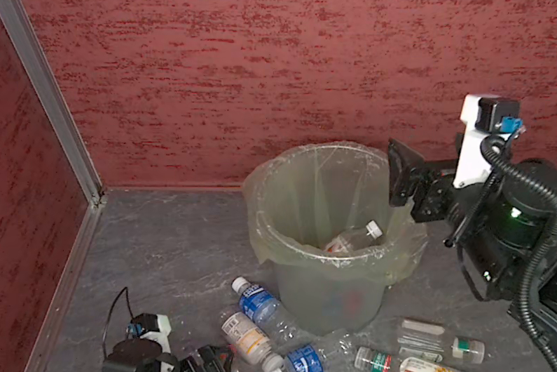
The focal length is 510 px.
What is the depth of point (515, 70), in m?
1.005
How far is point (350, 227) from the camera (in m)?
1.047
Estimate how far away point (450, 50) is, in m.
0.973
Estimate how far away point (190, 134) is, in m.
1.142
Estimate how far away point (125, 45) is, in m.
0.974
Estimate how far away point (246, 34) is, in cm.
95.4
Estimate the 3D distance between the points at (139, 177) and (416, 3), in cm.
75.9
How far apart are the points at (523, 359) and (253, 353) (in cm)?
51.2
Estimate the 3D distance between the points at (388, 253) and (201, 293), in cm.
46.1
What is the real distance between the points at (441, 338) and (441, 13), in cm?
59.9
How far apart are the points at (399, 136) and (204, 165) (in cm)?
46.6
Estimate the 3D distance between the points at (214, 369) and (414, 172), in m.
0.399
